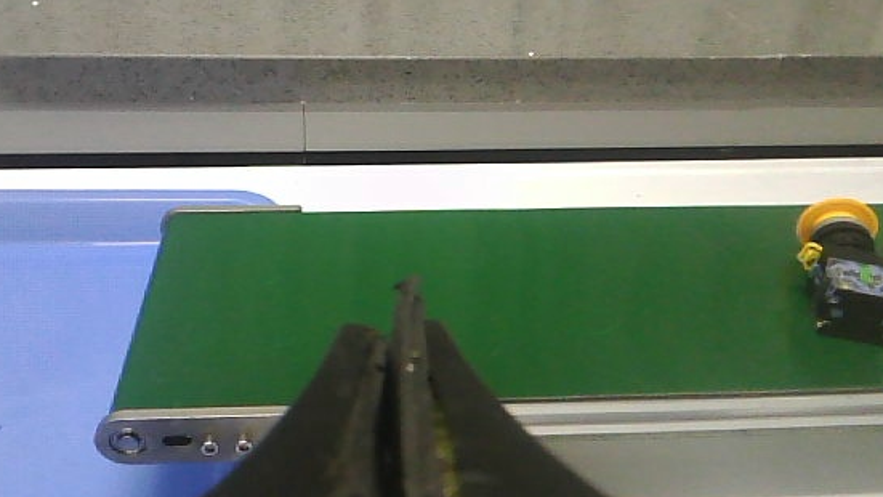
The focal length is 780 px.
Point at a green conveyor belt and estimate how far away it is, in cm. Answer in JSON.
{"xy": [564, 300], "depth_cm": 39.8}
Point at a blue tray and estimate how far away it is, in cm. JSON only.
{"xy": [8, 292], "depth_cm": 48.8}
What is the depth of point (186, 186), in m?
0.598
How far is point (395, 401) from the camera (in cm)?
10.3
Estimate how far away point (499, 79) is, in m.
0.607
